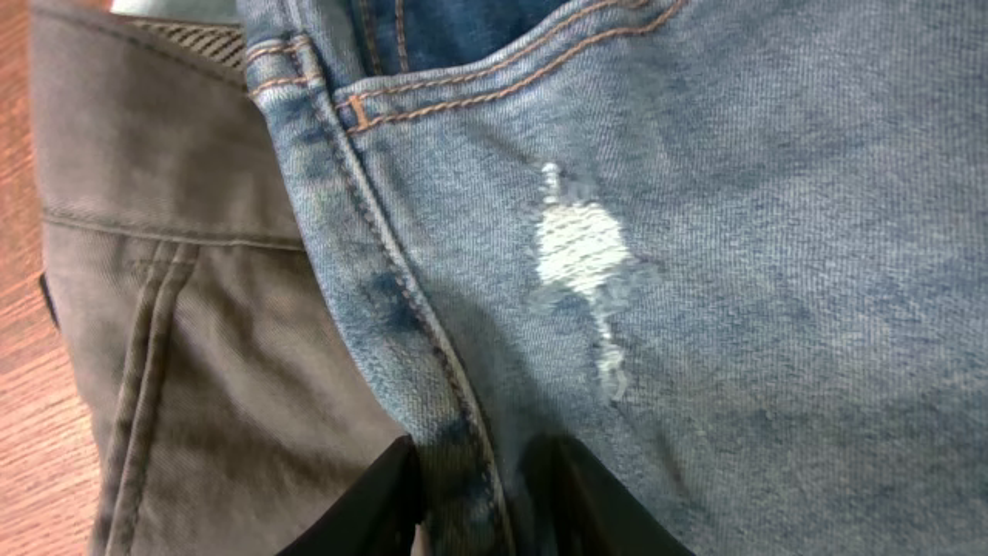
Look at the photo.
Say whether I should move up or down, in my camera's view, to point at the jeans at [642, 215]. Up.
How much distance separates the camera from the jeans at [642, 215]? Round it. 9 centimeters.
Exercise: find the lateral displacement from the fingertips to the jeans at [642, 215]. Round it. 3 centimeters right.
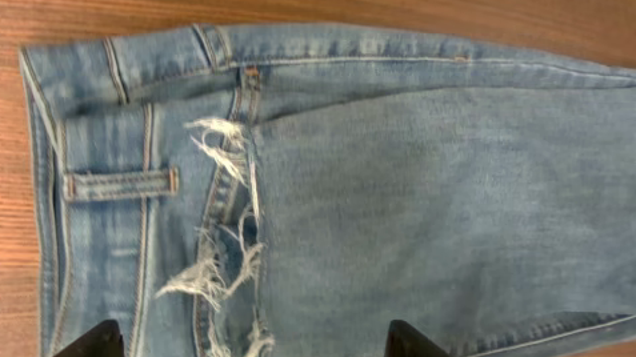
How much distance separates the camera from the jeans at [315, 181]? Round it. 25 centimeters.
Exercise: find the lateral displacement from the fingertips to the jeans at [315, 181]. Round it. 3 centimeters right.
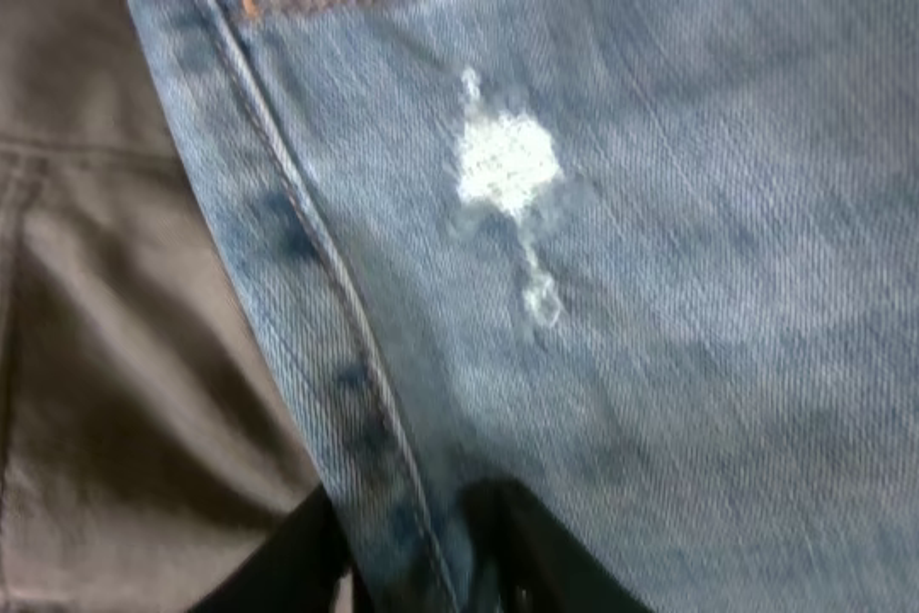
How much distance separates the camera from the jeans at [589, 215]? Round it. 9 centimeters.
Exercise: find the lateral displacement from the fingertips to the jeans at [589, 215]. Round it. 3 centimeters right.
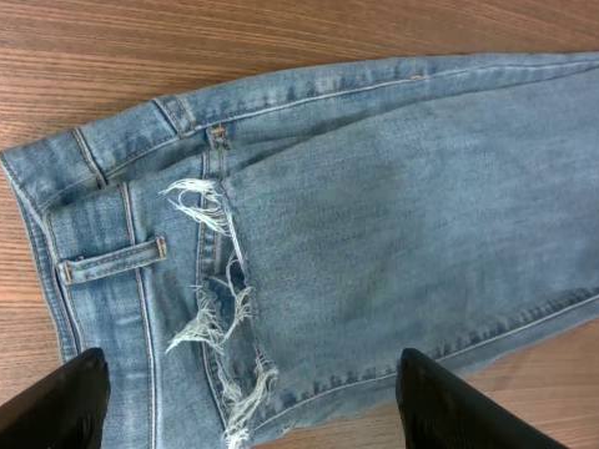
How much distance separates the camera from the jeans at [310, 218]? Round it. 25 centimeters.
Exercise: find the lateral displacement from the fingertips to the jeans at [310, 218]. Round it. 3 centimeters right.
